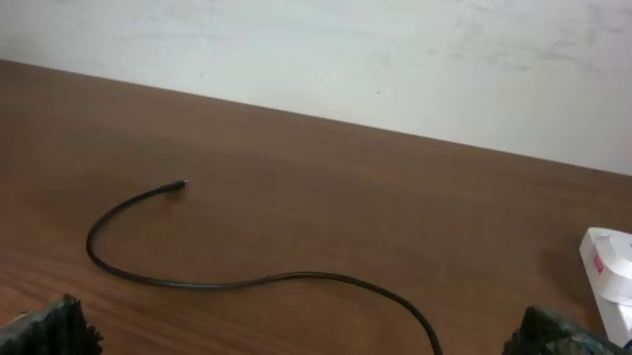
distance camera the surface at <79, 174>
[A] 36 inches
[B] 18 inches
B
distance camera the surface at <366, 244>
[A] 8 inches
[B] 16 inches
B
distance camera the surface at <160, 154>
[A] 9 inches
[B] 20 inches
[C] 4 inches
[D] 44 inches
B
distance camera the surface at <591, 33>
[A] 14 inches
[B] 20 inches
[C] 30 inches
B
